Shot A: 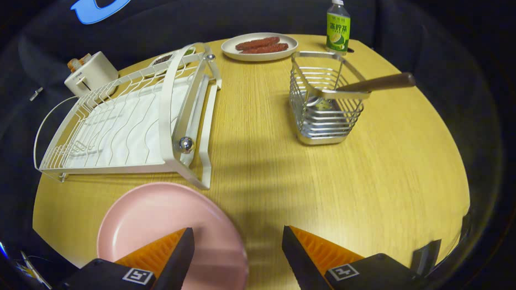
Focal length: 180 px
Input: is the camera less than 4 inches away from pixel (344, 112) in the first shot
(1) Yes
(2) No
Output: (2) No
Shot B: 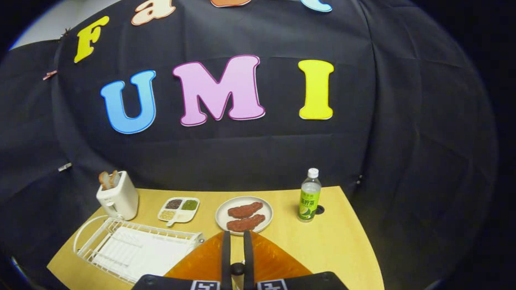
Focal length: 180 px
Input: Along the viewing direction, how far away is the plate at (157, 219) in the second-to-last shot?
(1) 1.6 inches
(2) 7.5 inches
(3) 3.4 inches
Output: (2) 7.5 inches
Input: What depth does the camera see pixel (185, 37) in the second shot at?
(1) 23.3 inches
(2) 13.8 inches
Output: (1) 23.3 inches
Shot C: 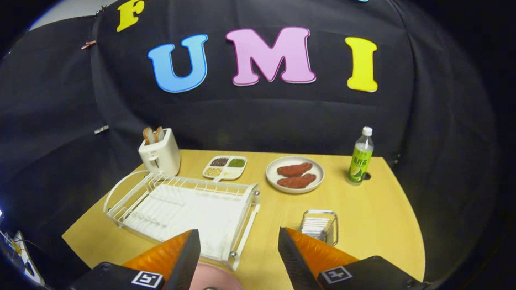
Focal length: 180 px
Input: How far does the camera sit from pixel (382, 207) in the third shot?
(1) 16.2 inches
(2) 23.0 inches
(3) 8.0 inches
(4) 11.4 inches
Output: (1) 16.2 inches
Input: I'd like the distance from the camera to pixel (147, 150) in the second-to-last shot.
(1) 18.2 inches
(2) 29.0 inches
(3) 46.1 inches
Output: (2) 29.0 inches
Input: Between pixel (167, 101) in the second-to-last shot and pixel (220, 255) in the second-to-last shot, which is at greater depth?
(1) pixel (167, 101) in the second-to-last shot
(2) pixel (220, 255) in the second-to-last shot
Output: (1) pixel (167, 101) in the second-to-last shot
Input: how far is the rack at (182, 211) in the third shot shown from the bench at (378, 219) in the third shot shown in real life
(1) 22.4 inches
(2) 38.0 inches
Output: (1) 22.4 inches
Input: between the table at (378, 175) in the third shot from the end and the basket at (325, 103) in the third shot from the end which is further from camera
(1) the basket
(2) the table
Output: (1) the basket
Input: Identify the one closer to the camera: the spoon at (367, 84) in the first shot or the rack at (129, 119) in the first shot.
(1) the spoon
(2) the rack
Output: (1) the spoon
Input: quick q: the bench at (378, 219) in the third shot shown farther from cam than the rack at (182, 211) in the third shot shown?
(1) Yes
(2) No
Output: (2) No
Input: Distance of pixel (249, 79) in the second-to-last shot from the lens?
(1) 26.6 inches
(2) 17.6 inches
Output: (1) 26.6 inches
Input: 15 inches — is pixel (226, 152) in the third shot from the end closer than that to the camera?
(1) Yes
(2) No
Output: (1) Yes
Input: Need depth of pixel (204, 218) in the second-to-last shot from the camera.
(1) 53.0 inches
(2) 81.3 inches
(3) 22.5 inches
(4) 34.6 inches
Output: (3) 22.5 inches
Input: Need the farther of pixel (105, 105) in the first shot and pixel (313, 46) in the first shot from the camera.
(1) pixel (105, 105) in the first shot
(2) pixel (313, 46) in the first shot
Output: (2) pixel (313, 46) in the first shot
